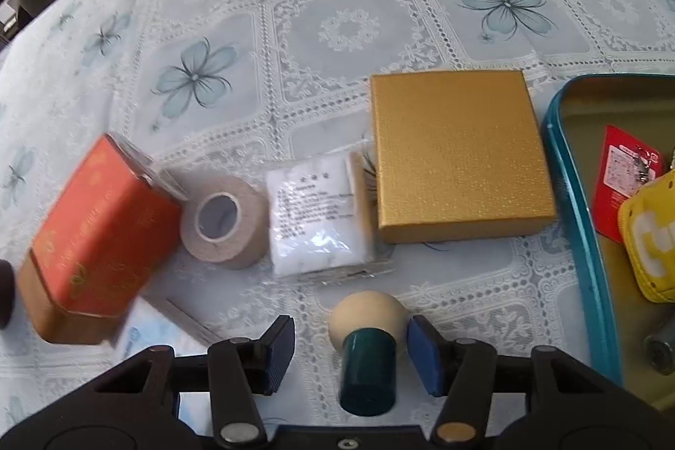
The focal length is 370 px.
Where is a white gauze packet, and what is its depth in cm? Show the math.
Location: (320, 216)
Edge pixels: (309, 159), (326, 269)
Apparent span = sqrt((326 - 309)**2 + (269 - 159)**2) = 111 px
Actual span ~ 5.8 cm
Distance = focal length * actual span / apparent span = 370 * 5.8 / 111 = 19.3 cm
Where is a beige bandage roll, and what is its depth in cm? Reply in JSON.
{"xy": [224, 227], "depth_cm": 19.5}
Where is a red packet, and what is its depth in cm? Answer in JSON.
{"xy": [618, 183], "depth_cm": 18.6}
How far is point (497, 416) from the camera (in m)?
0.157
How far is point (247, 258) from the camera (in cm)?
19.7
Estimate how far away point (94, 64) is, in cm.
29.0
